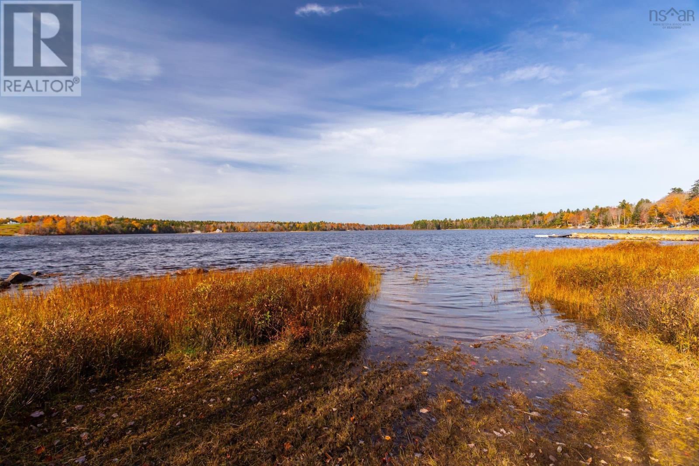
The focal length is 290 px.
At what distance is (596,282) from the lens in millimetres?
12805

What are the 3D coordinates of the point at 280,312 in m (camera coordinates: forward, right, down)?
(8.57, -2.04, 2.36)

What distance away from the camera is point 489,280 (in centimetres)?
1917

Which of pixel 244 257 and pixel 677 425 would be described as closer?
pixel 677 425

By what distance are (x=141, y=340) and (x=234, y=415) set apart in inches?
164

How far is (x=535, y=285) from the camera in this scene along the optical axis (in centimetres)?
1517

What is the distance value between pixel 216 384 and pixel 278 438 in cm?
225

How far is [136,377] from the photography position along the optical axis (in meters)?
6.07

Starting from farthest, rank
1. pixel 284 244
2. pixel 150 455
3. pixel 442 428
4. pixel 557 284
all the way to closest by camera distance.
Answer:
pixel 284 244, pixel 557 284, pixel 442 428, pixel 150 455

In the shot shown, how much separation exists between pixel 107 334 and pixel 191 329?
5.72 feet

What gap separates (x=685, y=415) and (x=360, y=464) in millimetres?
5350

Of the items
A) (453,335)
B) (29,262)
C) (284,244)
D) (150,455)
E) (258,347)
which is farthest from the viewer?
(284,244)

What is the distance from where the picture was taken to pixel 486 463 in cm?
380

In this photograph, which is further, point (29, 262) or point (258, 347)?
point (29, 262)

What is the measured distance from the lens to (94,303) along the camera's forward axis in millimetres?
8594

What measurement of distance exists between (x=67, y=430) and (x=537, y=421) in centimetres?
730

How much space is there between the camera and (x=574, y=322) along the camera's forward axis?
1020 centimetres

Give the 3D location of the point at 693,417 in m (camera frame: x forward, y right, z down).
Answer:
(4.58, 5.46, 2.93)

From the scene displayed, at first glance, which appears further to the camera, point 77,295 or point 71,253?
point 71,253

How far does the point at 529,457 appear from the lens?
392 cm

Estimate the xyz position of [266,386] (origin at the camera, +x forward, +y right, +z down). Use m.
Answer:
(5.75, -1.65, 3.05)

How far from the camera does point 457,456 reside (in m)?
3.94

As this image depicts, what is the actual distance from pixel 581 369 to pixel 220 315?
29.5ft
